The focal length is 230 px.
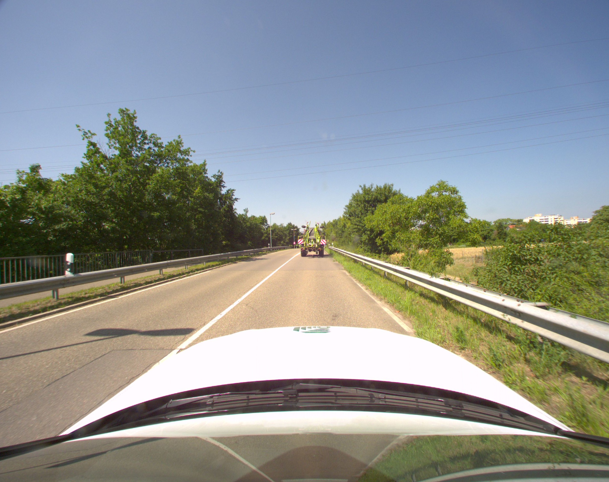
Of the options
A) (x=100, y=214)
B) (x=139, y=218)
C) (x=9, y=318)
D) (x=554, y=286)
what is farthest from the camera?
(x=139, y=218)

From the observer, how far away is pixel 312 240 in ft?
71.4

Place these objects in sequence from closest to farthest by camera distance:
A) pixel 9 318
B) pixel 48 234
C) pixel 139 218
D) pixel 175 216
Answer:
pixel 9 318
pixel 48 234
pixel 139 218
pixel 175 216

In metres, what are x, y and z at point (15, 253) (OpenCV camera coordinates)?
(-11.67, 0.54, 9.06)

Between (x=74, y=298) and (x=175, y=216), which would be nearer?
(x=74, y=298)

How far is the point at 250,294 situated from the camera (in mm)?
6684

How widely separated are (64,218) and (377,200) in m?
20.4

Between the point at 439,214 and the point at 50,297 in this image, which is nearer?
the point at 50,297

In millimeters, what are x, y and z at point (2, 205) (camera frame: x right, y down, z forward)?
(-11736, -1288, 8722)

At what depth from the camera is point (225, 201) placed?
31.8 m

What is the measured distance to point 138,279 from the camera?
8.88 metres

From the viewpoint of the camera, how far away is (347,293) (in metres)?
6.69

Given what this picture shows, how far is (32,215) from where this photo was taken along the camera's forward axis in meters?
10.5

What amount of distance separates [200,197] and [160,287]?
1515cm

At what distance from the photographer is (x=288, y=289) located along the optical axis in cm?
737

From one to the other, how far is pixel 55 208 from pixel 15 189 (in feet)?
6.08

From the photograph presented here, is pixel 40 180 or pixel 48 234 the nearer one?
pixel 48 234

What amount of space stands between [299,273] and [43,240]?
11.6 meters

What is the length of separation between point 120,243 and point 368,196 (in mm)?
18708

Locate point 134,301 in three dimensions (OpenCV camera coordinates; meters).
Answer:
(-4.65, 1.63, 6.08)

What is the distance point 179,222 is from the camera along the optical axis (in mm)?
18274

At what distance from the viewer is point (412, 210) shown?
41.1 feet

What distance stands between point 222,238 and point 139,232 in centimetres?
1721
